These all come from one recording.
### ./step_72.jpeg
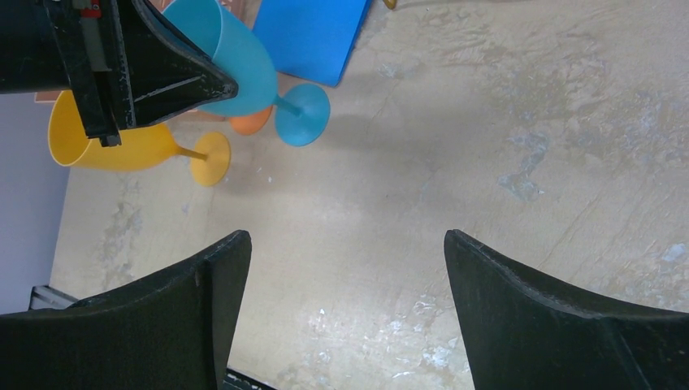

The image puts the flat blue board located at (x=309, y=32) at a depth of 41 centimeters.
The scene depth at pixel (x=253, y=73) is 28 centimeters.
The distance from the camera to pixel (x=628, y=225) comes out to 26 centimeters.
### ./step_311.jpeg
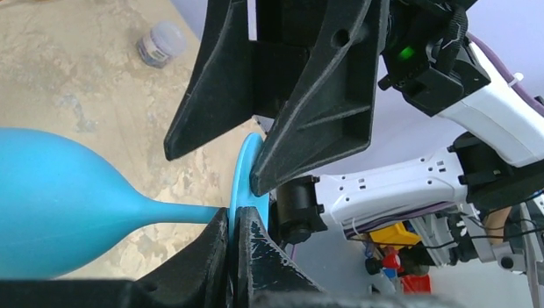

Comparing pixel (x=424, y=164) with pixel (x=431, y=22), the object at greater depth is pixel (x=424, y=164).
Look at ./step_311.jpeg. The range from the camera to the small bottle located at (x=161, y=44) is 58 centimeters.
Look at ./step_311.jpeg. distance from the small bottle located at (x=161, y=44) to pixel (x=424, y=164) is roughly 43 centimeters
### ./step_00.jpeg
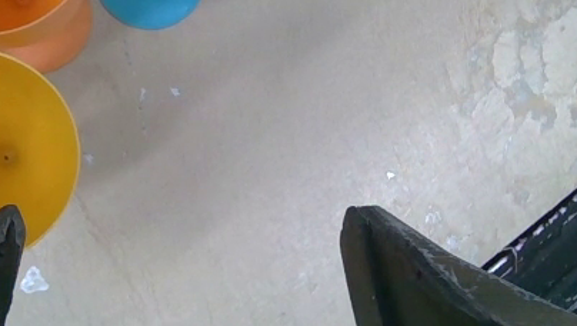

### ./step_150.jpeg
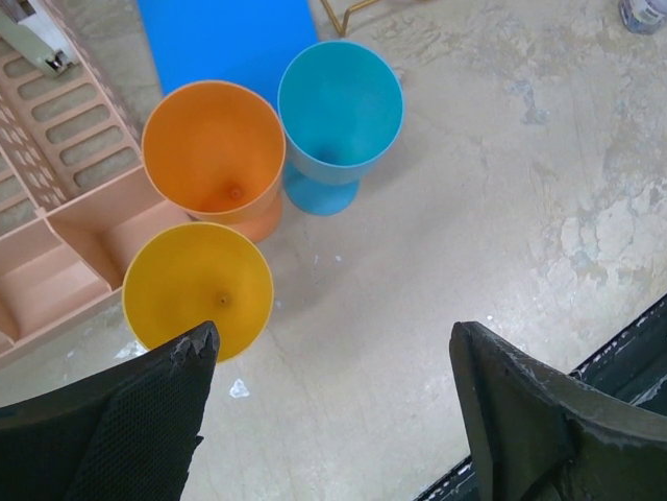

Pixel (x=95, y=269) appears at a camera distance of 36 centimeters.
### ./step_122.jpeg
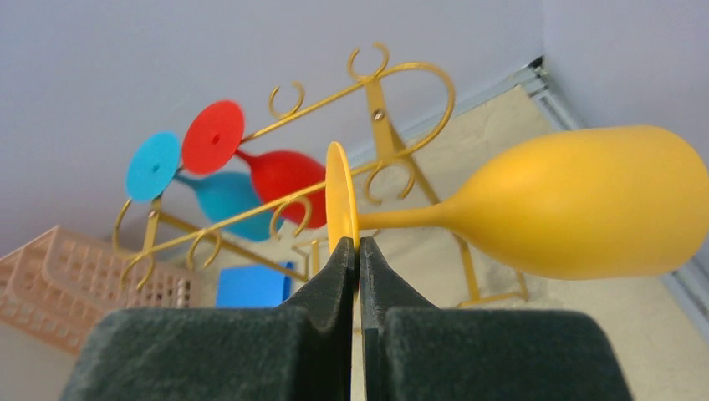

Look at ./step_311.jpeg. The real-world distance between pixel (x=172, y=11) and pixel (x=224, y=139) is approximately 27 centimeters.
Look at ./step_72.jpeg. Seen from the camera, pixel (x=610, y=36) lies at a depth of 28 centimeters.
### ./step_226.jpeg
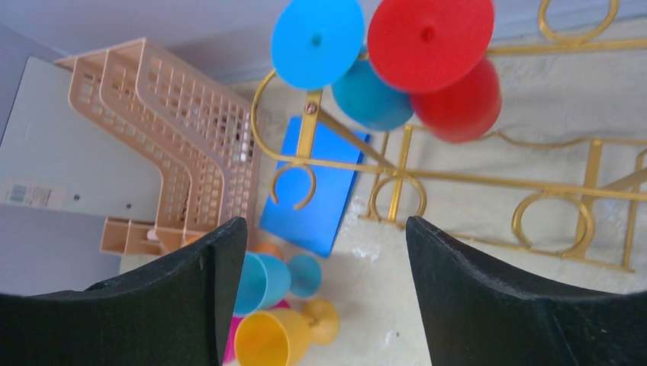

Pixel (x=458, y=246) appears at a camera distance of 10 centimeters.
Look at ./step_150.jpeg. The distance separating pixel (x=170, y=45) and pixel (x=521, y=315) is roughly 44 centimeters.
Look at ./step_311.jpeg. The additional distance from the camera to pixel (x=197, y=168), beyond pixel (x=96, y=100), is 11 centimeters.
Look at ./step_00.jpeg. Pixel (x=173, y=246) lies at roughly 41 centimeters from the camera.
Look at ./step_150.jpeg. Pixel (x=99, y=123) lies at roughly 43 centimeters from the camera.
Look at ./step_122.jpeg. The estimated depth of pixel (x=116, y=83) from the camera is 48 centimeters.
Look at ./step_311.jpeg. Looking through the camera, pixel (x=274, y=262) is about 9 centimeters away.
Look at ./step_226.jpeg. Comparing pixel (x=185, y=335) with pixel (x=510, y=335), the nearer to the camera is pixel (x=510, y=335).
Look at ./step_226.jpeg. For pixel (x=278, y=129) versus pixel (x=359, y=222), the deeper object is pixel (x=278, y=129).
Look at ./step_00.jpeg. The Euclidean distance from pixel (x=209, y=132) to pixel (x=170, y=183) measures 4 centimeters.
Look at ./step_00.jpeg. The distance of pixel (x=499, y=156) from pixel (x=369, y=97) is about 11 centimeters.
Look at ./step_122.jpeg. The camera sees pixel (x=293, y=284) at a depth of 64 centimeters.
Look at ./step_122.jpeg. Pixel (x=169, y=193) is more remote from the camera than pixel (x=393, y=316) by 65 centimeters.
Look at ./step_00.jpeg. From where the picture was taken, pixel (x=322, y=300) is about 44 centimeters away.
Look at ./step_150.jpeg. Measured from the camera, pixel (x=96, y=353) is 41 centimeters away.
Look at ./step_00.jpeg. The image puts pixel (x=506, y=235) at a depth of 48 centimeters.
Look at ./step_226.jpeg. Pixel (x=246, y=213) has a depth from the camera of 64 centimeters.
